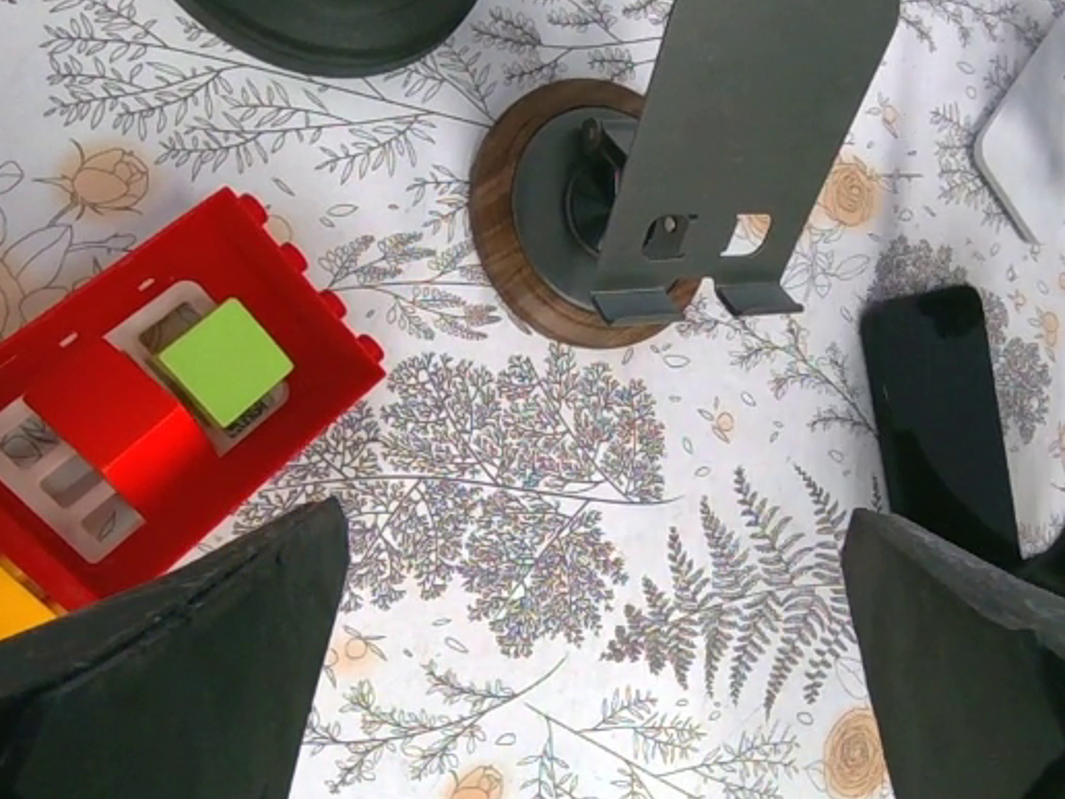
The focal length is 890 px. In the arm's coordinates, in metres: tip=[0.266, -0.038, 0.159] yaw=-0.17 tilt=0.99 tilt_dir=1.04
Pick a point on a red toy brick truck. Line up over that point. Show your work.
Red toy brick truck: pixel (120, 422)
Where the gripper would land: (373, 488)
Error right in the image ~ -0.071 m
Error up in the image ~ 0.019 m
Image right, in the arm's axes = (cos(yaw), sin(yaw)) = (cos(-0.17), sin(-0.17)) = (0.986, -0.169)
Image up, in the arm's axes = (-sin(yaw), cos(yaw)) = (0.169, 0.986)
Move = error right * image right + error up * image up = -0.071 * (0.986, -0.169) + 0.019 * (0.169, 0.986) = (-0.067, 0.031) m
Target = tip + move = (0.266, -0.038) + (-0.067, 0.031) = (0.199, -0.007) m
Length of the move = sqrt((-0.067)**2 + 0.031**2) = 0.074 m
Lined up before moving (within 0.02 m)? 0.074 >= 0.02, so no
